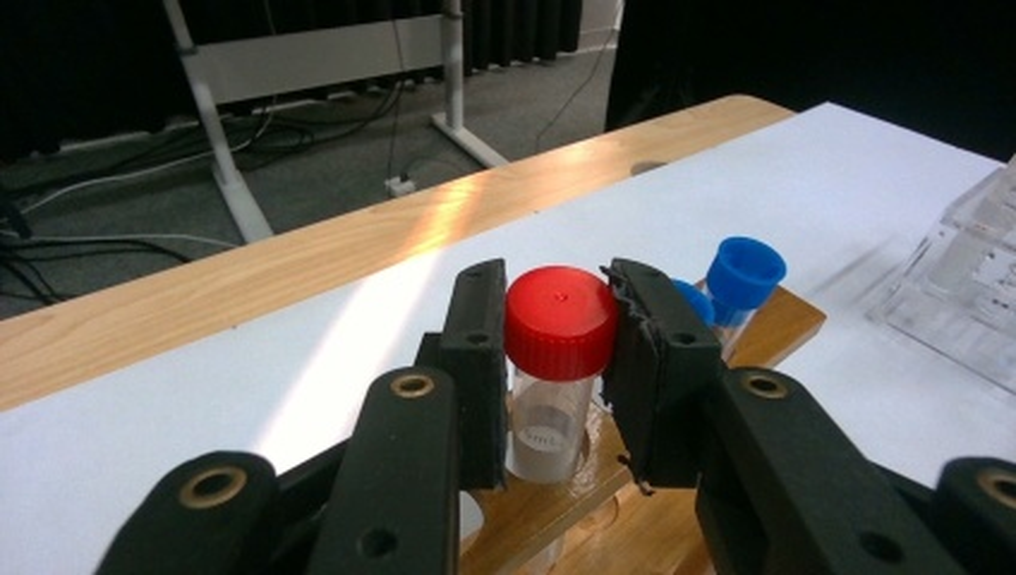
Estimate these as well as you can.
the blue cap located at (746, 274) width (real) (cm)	1.5
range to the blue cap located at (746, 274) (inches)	4.8
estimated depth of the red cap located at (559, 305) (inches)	3.5
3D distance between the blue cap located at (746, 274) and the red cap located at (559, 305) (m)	0.059
